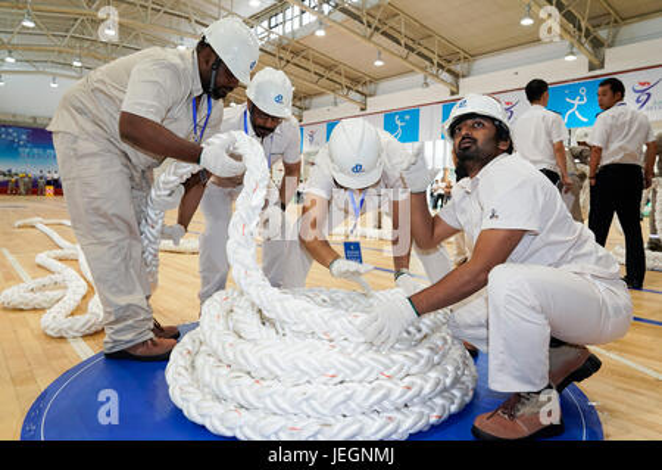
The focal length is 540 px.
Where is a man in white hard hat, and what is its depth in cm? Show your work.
Position in the image: (512, 277)
Endpoints: (462, 100), (556, 433)
Span in pixels = sqrt((556 - 462)^2 + (433 - 100)^2) = 346 px
Real span ≈ 105.8 cm
Distance = focal length * real span / span in pixels = 540 * 105.8 / 346 = 165.1 cm
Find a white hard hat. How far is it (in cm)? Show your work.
Position in the image: (355, 153)
Endpoints: (350, 118), (361, 187)
Span in pixels = sqrt((361 - 350)^2 + (187 - 118)^2) = 70 px
Real span ≈ 26.8 cm
Distance = focal length * real span / span in pixels = 540 * 26.8 / 70 = 206.7 cm
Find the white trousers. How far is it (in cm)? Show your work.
Position in the image: (109, 232)
Endpoints: (86, 139), (134, 344)
Span in pixels = sqrt((134 - 86)^2 + (344 - 139)^2) = 211 px
Real span ≈ 82.1 cm
Distance = focal length * real span / span in pixels = 540 * 82.1 / 211 = 210.1 cm
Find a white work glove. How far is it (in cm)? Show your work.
Position in the image: (389, 320)
Endpoints: (368, 342), (408, 299)
Span in pixels = sqrt((408 - 368)^2 + (342 - 299)^2) = 59 px
Real span ≈ 17.8 cm
Distance = focal length * real span / span in pixels = 540 * 17.8 / 59 = 162.9 cm
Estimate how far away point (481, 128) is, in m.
1.858
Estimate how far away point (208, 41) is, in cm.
218.1
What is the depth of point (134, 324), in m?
2.096
